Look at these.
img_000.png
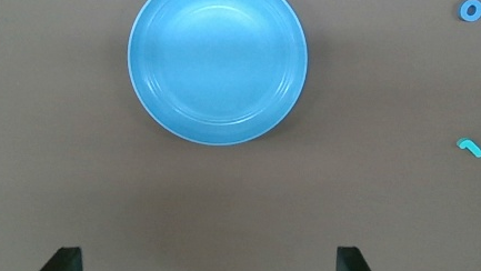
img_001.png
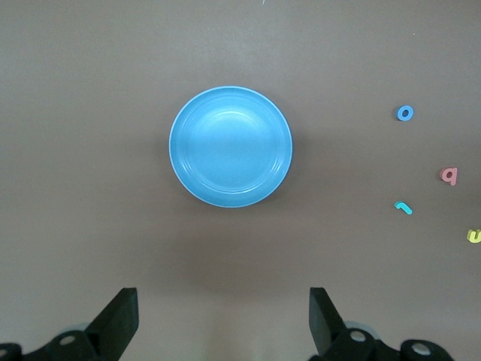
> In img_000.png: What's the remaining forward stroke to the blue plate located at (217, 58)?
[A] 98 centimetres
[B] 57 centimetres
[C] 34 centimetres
[C] 34 centimetres
